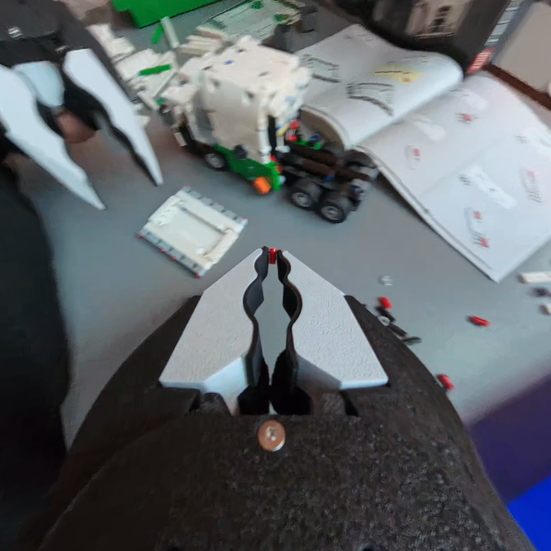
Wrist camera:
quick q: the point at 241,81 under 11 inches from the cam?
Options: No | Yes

Yes

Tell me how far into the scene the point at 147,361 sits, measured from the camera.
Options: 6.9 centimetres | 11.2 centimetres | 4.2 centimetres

6.9 centimetres

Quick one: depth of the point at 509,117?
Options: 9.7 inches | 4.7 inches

9.7 inches

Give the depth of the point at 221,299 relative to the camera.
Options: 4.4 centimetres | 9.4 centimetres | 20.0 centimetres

9.4 centimetres

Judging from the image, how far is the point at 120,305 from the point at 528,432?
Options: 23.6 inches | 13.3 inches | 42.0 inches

13.3 inches

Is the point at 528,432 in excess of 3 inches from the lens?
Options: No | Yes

Yes

